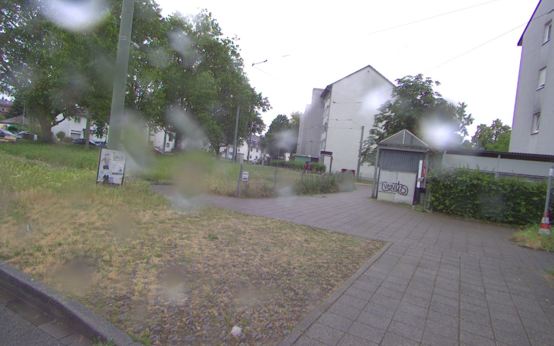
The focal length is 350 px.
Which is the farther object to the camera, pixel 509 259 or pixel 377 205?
pixel 377 205

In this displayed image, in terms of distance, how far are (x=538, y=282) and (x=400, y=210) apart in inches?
269

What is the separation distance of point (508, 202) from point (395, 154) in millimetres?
5288

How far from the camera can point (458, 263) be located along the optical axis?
615 centimetres

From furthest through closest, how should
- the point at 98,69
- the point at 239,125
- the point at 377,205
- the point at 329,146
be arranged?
the point at 329,146 → the point at 239,125 → the point at 98,69 → the point at 377,205

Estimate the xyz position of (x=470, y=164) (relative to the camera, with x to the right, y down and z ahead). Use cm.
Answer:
(721, -30, 1323)

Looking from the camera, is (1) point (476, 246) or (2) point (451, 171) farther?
(2) point (451, 171)

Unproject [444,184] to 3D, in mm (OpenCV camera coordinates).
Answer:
(5928, 383, 12526)

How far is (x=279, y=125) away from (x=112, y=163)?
66.8 meters

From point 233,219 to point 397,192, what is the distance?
10324 millimetres

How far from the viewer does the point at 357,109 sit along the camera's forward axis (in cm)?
5496

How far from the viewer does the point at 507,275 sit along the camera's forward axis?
19.0ft

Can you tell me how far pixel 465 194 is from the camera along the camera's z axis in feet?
40.1

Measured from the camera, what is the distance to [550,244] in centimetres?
812

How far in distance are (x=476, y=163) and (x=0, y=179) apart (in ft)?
48.4

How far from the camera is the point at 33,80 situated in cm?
2555

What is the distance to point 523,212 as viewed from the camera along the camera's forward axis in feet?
37.4

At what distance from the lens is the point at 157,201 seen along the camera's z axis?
8.60 meters

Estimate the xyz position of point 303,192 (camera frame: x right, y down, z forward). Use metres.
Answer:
(1.21, 0.88, 16.16)

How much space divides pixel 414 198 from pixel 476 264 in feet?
32.3

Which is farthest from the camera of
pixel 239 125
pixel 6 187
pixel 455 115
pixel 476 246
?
pixel 455 115

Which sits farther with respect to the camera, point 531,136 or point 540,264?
point 531,136

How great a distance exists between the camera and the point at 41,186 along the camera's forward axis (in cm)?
741
